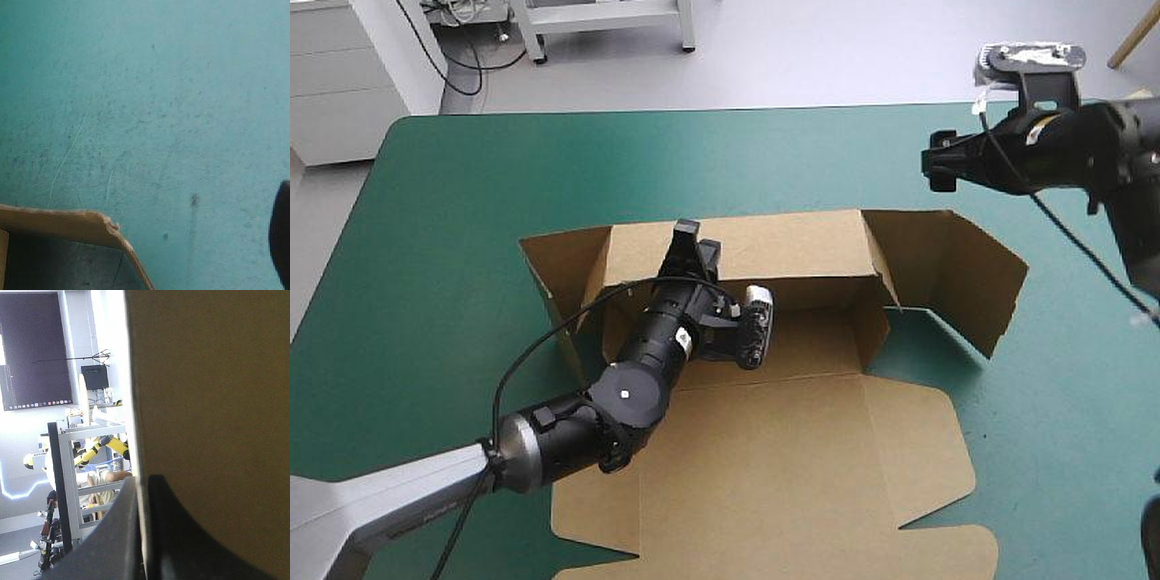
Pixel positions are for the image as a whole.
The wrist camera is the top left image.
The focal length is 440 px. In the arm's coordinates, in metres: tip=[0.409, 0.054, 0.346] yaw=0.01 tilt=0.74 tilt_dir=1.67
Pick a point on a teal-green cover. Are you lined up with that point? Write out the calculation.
Teal-green cover: at (123, 35)
Where the gripper would land if lowered straight down: (119, 252)
Offset right in the image: about 0.004 m
Offset up in the image: about 0.198 m
Image right, in the arm's axes = (cos(yaw), sin(yaw)) = (cos(0.01), sin(0.01)) = (1.000, 0.010)
Image up, in the arm's axes = (-sin(yaw), cos(yaw)) = (-0.010, 1.000)
Move = offset right * image right + offset up * image up = 0.004 * (1.000, 0.010) + 0.198 * (-0.010, 1.000) = (0.002, 0.198) m
Target = tip + move = (0.409, 0.054) + (0.002, 0.198) = (0.411, 0.252) m
Distance to move = sqrt(0.002^2 + 0.198^2) = 0.198 m
Lined up (within 0.02 m)? 0.198 >= 0.02, so no
